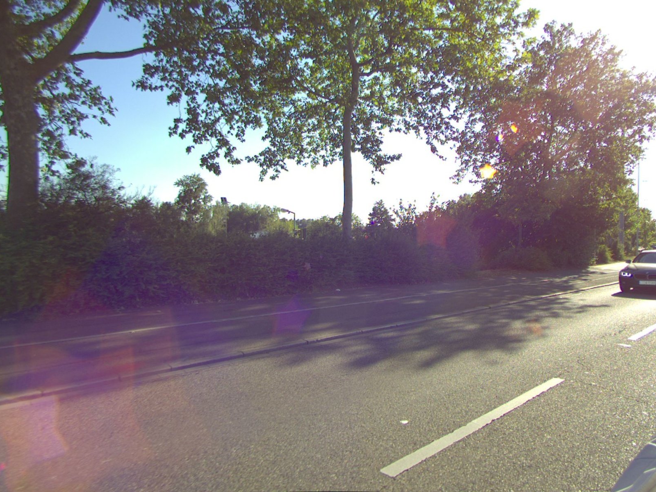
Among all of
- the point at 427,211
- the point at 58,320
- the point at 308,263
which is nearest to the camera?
the point at 58,320

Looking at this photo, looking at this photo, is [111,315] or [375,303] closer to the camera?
[111,315]

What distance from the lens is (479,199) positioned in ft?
104

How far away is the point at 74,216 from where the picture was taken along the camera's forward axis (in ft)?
28.5

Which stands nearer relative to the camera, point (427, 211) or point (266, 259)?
point (266, 259)

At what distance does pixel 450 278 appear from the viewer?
16.3 metres

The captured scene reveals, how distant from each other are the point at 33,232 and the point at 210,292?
3683 mm

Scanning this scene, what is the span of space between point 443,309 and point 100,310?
23.8ft

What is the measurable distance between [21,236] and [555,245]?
27145mm

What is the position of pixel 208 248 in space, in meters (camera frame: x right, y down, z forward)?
(-2.97, 0.05, 10.23)

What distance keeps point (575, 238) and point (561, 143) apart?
20.2 ft

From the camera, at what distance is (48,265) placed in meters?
7.69

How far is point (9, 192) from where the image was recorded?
336 inches

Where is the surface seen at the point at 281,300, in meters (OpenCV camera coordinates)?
(-1.16, 1.29, 10.11)

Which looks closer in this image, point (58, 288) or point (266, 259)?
point (58, 288)

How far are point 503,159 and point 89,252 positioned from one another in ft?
82.3

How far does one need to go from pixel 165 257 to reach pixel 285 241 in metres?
3.46

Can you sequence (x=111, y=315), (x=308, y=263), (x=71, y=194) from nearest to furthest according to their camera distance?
(x=111, y=315) < (x=71, y=194) < (x=308, y=263)

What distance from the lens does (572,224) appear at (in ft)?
83.0

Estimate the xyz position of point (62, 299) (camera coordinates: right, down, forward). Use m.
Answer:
(-5.11, 0.99, 7.93)

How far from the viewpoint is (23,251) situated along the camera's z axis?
764 centimetres

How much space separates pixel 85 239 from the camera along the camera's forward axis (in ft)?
28.2

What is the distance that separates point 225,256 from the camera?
10.1m
